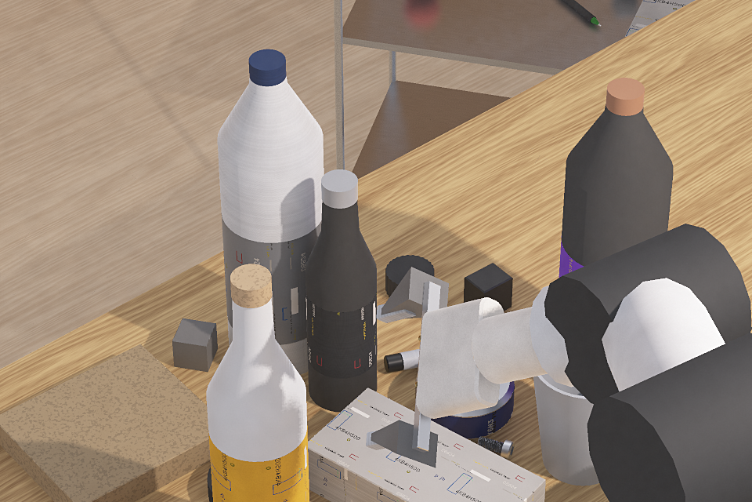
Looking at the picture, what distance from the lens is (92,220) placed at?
12.110 feet

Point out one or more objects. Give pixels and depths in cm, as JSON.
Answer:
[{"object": "bottle", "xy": [341, 300], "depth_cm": 196.4}]

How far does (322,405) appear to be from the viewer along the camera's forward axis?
2.049m

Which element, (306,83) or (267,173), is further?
(306,83)

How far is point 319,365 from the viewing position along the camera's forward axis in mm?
2021

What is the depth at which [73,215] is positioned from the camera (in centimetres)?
370.2

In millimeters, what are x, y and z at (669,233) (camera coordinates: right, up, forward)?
(189, 11, 1524)

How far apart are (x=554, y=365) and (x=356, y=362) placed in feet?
1.621

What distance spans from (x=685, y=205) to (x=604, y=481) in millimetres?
966

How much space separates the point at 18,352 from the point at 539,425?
5.339 ft

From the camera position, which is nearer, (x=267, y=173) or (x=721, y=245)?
(x=721, y=245)

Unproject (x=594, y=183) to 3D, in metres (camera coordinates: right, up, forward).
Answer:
(0.176, 0.055, 1.903)

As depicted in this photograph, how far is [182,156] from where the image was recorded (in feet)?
12.526

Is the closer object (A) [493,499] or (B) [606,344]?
(B) [606,344]

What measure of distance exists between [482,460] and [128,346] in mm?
369

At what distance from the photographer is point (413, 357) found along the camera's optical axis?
6.820 feet

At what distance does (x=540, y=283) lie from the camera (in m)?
2.177

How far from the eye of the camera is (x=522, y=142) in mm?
2343
